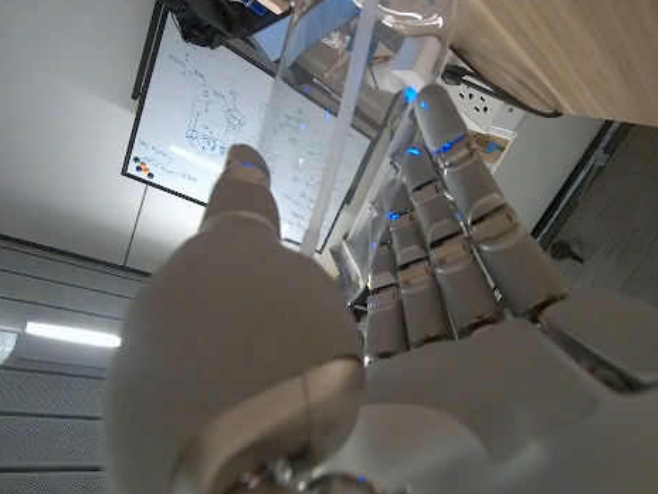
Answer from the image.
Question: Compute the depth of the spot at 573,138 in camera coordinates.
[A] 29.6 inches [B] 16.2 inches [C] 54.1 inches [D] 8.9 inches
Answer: C

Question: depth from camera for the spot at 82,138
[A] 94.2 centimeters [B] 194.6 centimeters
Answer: B

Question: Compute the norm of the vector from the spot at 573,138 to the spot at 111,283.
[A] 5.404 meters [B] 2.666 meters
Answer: B

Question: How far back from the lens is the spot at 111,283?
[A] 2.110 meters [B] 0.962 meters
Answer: A

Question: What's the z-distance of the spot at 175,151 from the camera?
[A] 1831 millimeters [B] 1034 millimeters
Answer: A

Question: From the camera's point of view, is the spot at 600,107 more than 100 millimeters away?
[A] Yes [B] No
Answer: A

